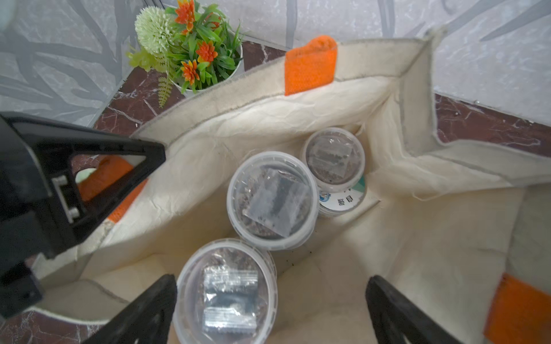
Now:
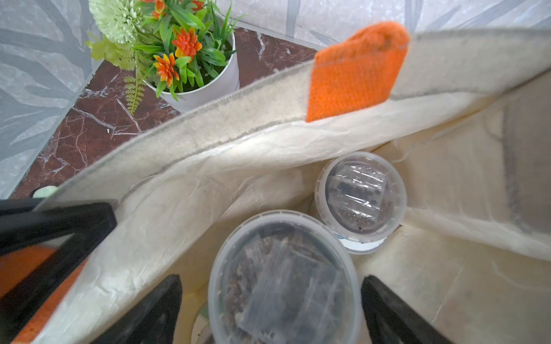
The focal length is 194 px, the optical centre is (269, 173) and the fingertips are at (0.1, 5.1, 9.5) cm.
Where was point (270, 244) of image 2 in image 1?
[266, 171]
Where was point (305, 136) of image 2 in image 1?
[286, 108]
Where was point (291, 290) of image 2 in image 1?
[277, 196]
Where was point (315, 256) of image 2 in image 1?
[293, 178]
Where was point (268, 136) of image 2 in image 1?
[262, 107]
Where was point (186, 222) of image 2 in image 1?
[205, 172]
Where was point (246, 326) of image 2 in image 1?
[249, 215]
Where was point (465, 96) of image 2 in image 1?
[383, 79]
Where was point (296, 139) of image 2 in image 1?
[280, 109]
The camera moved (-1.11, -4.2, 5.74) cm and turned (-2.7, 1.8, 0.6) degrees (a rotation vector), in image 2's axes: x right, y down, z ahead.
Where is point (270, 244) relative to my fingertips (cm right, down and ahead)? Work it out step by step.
In image 1: (266, 171)
Lens distortion: small
With the camera's turn undone = (266, 171) rotated by (2.7, -1.8, -0.6) degrees = (260, 162)
Parallax in y = 162 − 244 = -82 px
Pixels from centre = 162 − 173 = -11 px
Depth = (focal length × move down − pixels from centre × move ahead) / parallax = (194 × (-4.2) − (-11) × 5.74) / (-82) = (-814.8 − (-63.14)) / (-82) = -751.66 / (-82) = 9.2 cm
Right of the camera ≈ 0.1 cm
Down from the camera ≈ 3.2 cm
Offset = (right, down, depth) − fingertips = (0.1, 3.2, 9.2) − (0.1, 5.1, 9.5) = (0.0, -1.9, -0.3) cm
Between the fingers? no
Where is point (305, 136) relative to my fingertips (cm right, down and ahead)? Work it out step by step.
In image 1: (286, 108)
Lens distortion: small, but non-square pixels can throw off triangulation
Depth by eye ≈ 10.9 cm
Right of the camera ≈ 2.0 cm
Down from the camera ≈ -1.9 cm
Offset = (right, down, depth) − fingertips = (2.0, -1.9, 10.9) − (0.1, 5.1, 9.5) = (1.9, -7.0, 1.4) cm
Between the fingers? no
